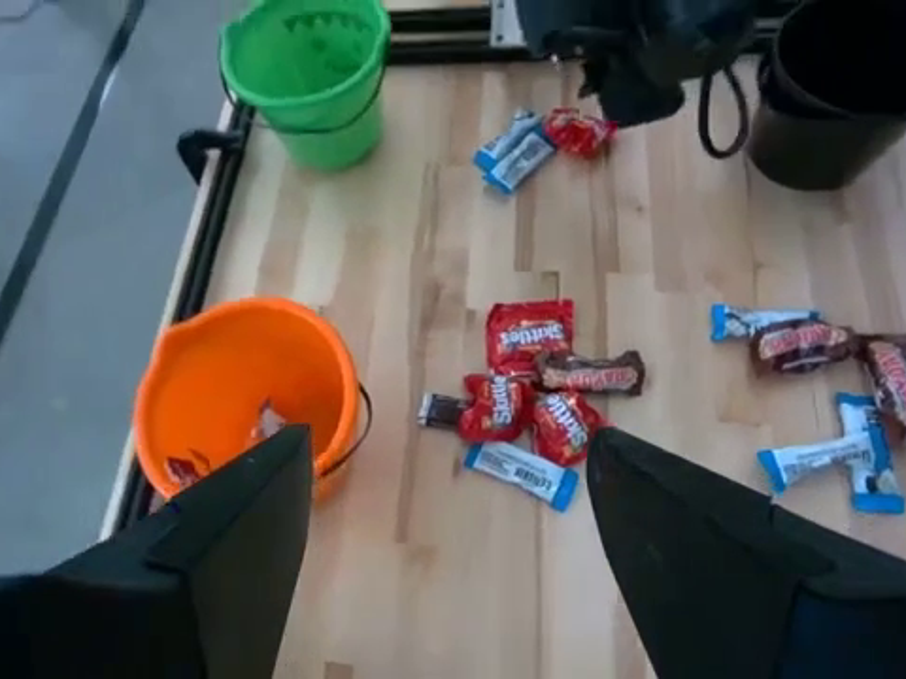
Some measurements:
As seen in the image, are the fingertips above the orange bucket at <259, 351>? No.
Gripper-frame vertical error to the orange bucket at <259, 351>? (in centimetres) Down 12.5 centimetres.
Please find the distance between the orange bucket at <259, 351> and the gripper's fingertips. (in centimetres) ~42.5 centimetres.
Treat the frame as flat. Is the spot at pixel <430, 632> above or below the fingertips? Below.
